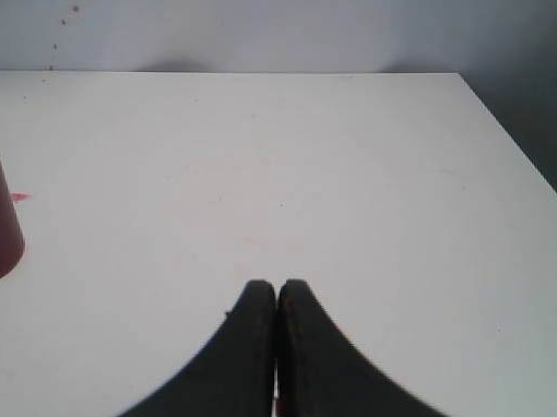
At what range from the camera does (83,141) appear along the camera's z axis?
1.796 feet

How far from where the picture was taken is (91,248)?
0.409 meters

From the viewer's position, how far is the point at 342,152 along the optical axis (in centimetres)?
54.4

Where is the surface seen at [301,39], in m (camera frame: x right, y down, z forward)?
(0.030, -0.218, 0.693)

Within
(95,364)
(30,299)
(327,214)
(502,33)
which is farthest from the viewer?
(502,33)

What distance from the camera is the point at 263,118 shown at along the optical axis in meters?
0.604

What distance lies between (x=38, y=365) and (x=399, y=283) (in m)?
0.242

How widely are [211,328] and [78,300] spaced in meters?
0.095

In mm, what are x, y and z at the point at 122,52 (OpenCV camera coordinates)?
(-202, -202, 692)

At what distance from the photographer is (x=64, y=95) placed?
63.7cm

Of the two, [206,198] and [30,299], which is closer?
[30,299]

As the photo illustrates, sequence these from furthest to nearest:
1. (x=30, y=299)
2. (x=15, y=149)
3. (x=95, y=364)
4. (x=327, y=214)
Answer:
(x=15, y=149) > (x=327, y=214) > (x=30, y=299) > (x=95, y=364)

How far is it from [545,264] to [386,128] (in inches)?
9.22

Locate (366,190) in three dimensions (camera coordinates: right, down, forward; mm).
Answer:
(79, -16, 488)

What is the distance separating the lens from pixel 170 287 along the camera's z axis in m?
0.378

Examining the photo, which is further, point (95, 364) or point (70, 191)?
point (70, 191)

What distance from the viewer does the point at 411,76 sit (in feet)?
2.340

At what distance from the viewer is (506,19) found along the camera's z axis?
26.88 inches

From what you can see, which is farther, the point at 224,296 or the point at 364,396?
the point at 224,296

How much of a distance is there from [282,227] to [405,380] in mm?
161

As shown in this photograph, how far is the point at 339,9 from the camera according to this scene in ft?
2.206

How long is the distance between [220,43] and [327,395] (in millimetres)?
670

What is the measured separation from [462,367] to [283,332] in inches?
10.59
